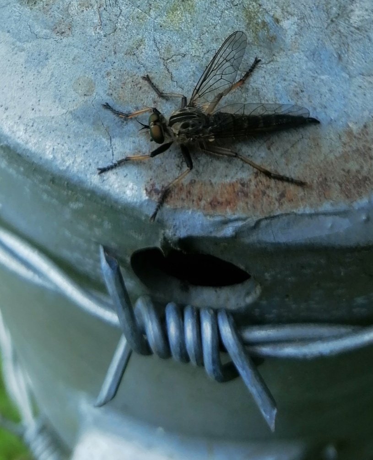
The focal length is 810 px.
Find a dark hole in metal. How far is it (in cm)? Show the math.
Pixel: (187, 267)
Opposite edges: (131, 260), (250, 276)
Size in pixels = √((250 - 131)² + (276 - 260)²) = 120 px
Physical size ≈ 1.1 cm
Depth = focal length · physical size / size in pixels = 810 · 1.1 / 120 = 7.4 cm
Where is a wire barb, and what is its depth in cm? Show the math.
Pixel: (178, 340)
Opposite edges: (108, 290), (273, 399)
Size in pixels = √((273 - 108)² + (399 - 290)²) = 198 px
Physical size ≈ 1.7 cm
Depth = focal length · physical size / size in pixels = 810 · 1.7 / 198 = 7.0 cm
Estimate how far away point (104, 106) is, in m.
0.066
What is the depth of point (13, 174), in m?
0.068
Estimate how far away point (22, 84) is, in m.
0.068
